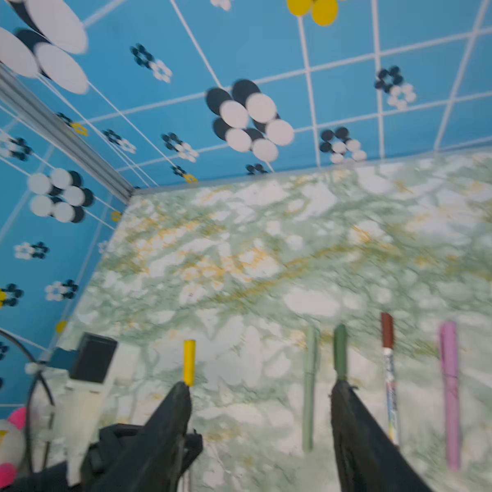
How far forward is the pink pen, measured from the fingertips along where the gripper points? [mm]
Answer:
175
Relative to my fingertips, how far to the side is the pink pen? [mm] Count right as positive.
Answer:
221
